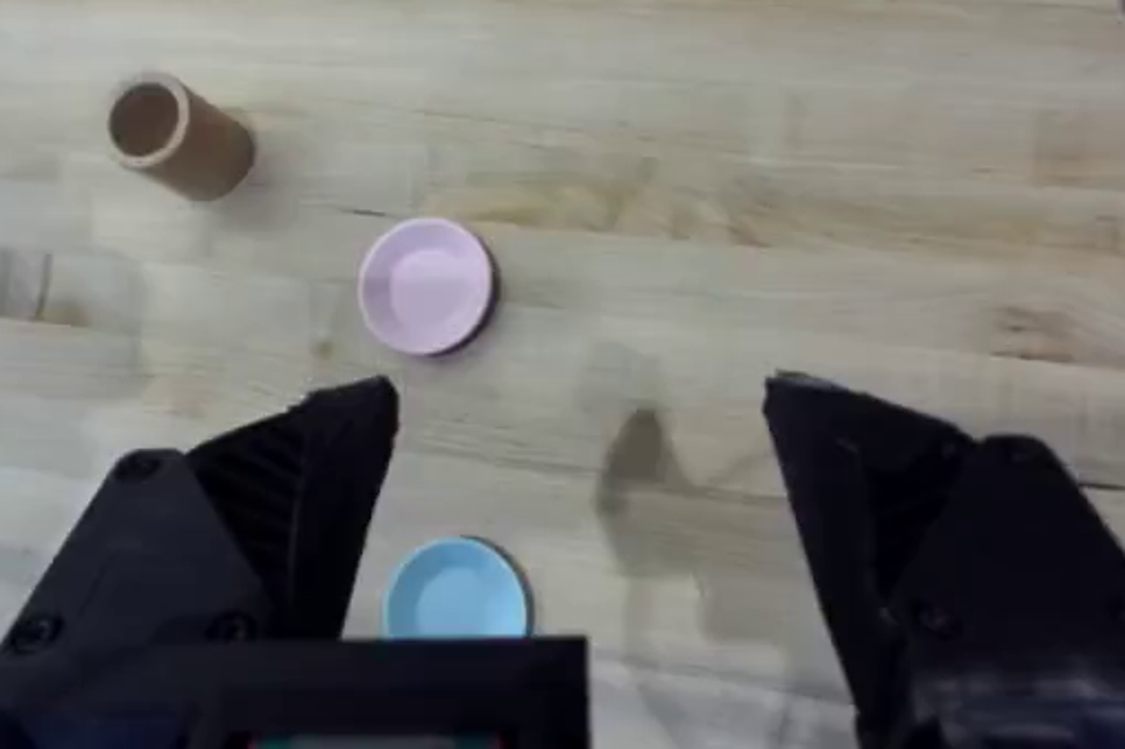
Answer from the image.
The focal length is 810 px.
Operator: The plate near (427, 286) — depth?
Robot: It's 18.3 in away.
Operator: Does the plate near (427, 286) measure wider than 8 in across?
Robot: No
